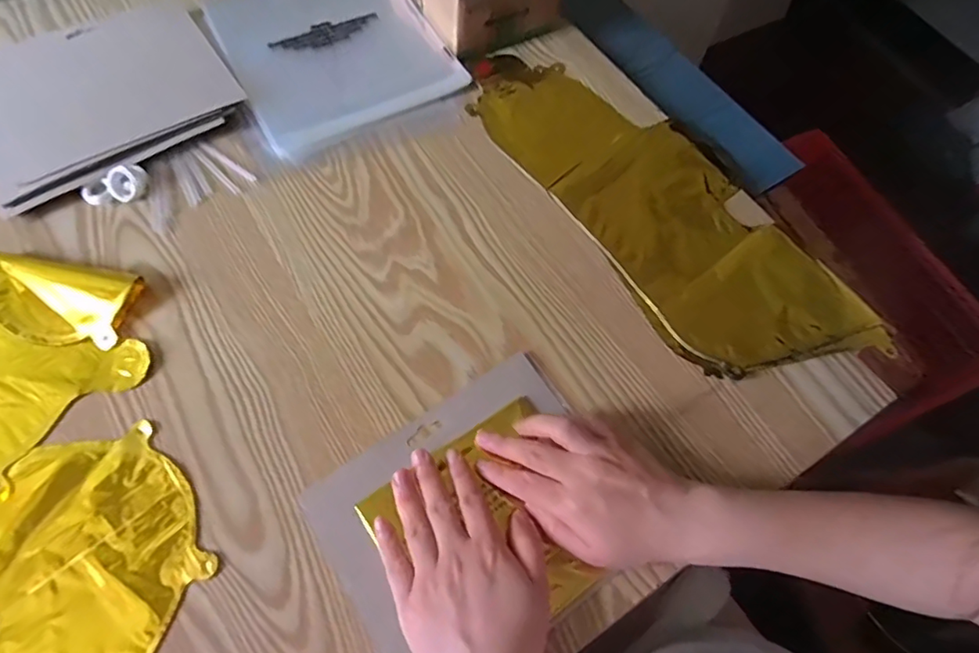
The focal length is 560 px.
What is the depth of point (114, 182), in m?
0.461
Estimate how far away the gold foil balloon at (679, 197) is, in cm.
50.0
